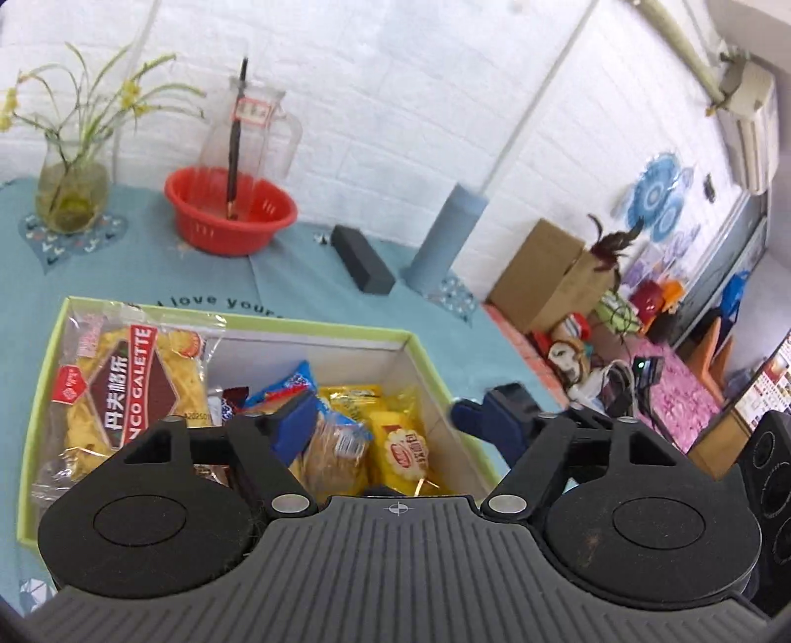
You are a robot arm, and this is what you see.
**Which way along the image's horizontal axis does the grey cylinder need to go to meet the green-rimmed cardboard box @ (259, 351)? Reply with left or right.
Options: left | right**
left

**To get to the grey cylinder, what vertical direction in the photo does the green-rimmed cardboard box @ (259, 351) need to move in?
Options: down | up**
up

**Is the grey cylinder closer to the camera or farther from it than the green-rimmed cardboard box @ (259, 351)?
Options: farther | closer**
farther

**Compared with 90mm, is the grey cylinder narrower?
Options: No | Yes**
Yes

